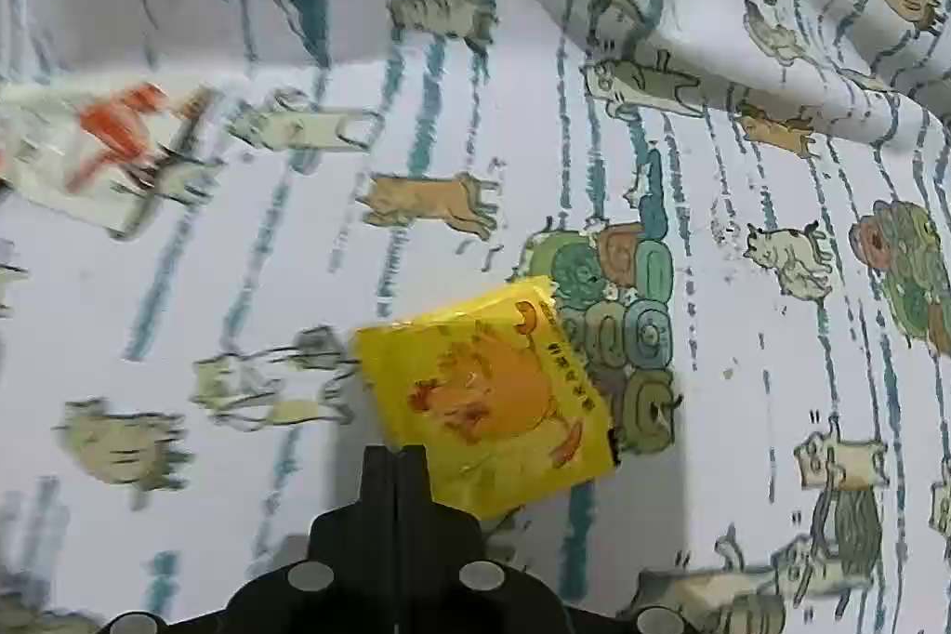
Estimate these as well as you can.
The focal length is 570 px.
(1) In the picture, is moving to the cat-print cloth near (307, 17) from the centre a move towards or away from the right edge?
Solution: away from
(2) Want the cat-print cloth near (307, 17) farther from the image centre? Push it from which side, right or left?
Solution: right
